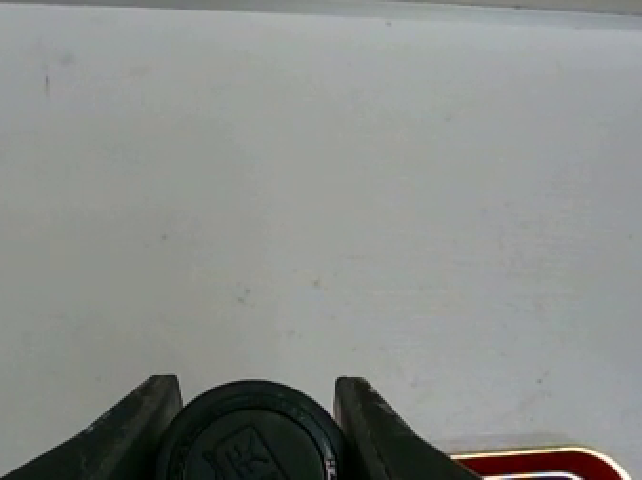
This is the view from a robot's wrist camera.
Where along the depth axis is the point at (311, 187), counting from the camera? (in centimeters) ~45.4 centimeters
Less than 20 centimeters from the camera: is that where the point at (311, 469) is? yes
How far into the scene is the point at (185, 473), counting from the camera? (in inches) ~4.2 inches
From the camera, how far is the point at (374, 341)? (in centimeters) ~41.2 centimeters
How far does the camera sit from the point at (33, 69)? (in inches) ~18.7 inches
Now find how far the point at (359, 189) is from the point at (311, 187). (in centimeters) ~2.9 centimeters
